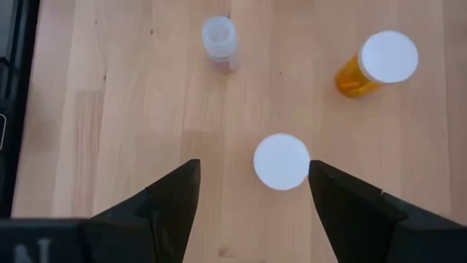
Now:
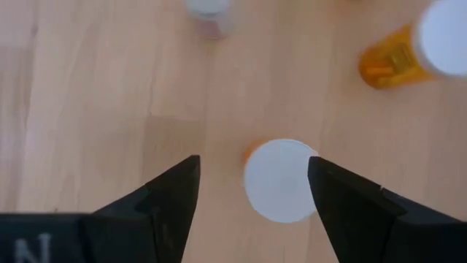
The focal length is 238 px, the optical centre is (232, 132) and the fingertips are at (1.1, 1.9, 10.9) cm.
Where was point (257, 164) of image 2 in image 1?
[263, 154]
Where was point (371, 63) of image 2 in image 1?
[342, 80]
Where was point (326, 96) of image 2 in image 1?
[313, 106]
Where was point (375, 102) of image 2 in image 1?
[351, 108]
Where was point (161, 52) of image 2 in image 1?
[190, 85]
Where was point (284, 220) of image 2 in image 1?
[292, 187]
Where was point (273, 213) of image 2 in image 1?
[283, 185]
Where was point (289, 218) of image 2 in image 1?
[294, 185]
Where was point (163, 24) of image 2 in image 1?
[190, 66]
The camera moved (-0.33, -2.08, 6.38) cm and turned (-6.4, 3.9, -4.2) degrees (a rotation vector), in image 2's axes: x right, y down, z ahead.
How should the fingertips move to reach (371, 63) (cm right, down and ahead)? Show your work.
In image 1: (342, 80)
Lens distortion: small
Without the rotation = (342, 80) rotated by (6.4, -3.9, 4.2) degrees = (330, 61)
Parallax in x = 330 − 371 = -41 px
Pixels from centre = 330 − 232 = 98 px
Depth = (focal length × move right − pixels from centre × move ahead) / parallax = (238 × (-0.33) − 98 × 6.38) / (-41) = (-78.54 − 625.24) / (-41) = -703.78 / (-41) = 17.2 cm
Right of the camera = (x − centre x) × depth / focal length = (371 − 232) × 17.2 / 238 = 10.0 cm
Down from the camera = (y − centre y) × depth / focal length = (63 − 132) × 17.2 / 238 = -5.0 cm
From the fingertips = (right, down, depth) − fingertips = (10.0, -5.0, 17.2) − (1.1, 1.9, 10.9) = (8.9, -6.9, 6.3) cm
Between the fingers? no
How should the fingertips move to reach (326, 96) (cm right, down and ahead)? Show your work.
In image 1: (313, 106)
Lens distortion: small
Without the rotation = (313, 106) rotated by (6.4, -3.9, 4.2) degrees = (299, 85)
Parallax in x = 299 − 326 = -27 px
Pixels from centre = 299 − 232 = 67 px
Depth = (focal length × move right − pixels from centre × move ahead) / parallax = (238 × (-0.33) − 67 × 6.38) / (-27) = (-78.54 − 427.46) / (-27) = -506 / (-27) = 18.7 cm
Right of the camera = (x − centre x) × depth / focal length = (326 − 232) × 18.7 / 238 = 7.4 cm
Down from the camera = (y − centre y) × depth / focal length = (96 − 132) × 18.7 / 238 = -2.8 cm
From the fingertips = (right, down, depth) − fingertips = (7.4, -2.8, 18.7) − (1.1, 1.9, 10.9) = (6.3, -4.7, 7.8) cm
Between the fingers? no
